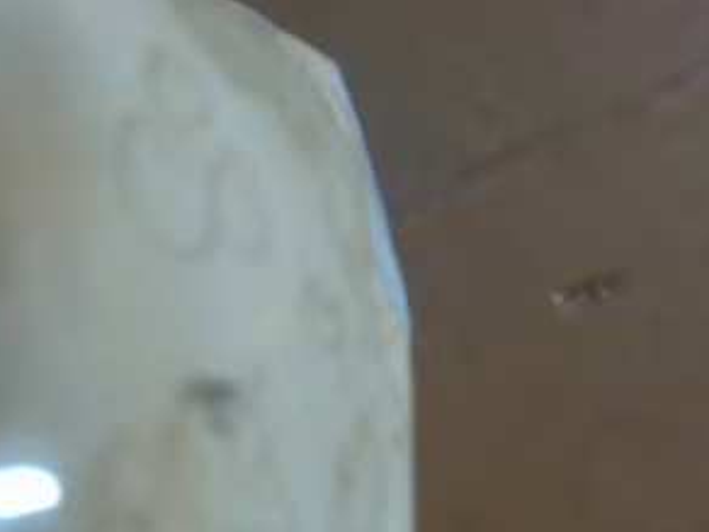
Question: From the spot at pixel <445, 244>, how far is the spot at pixel <430, 504>?
[A] 14 centimetres
[B] 8 centimetres
[C] 5 centimetres
Answer: [B]

Question: How far is the spot at pixel <452, 27> away from the spot at pixel <455, 312>?
[A] 26 centimetres
[B] 8 centimetres
[C] 14 centimetres
Answer: [B]

Question: Please tell me the depth of the spot at pixel <455, 312> as seen from the camera.
[A] 24 centimetres
[B] 11 centimetres
Answer: [A]

Question: Does the gap between the lens and the spot at pixel <430, 504> exceed 10 centimetres?
[A] Yes
[B] No
Answer: [A]

Question: Give me the range from the camera to the spot at pixel <452, 27>.
[A] 22 centimetres
[B] 43 centimetres
[C] 12 centimetres
Answer: [A]

